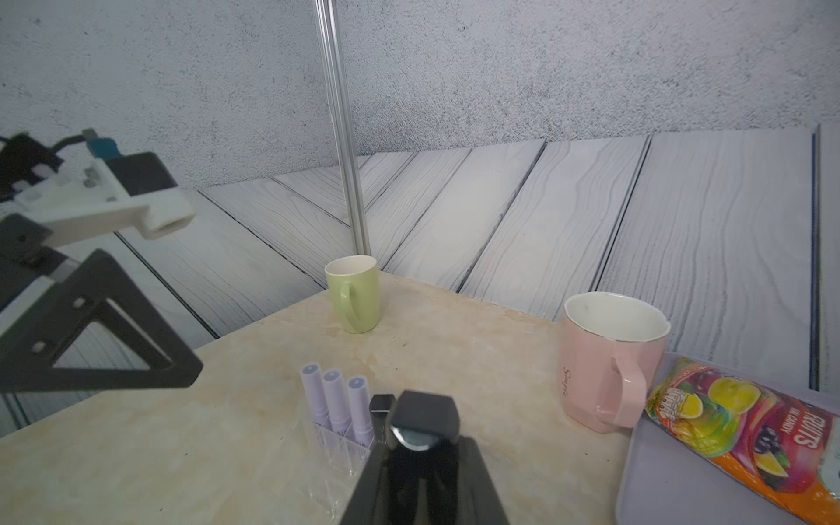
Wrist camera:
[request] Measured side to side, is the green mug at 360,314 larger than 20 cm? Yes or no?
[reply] No
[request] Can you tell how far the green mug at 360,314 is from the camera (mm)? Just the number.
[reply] 440
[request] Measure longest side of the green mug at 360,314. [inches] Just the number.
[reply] 4.5
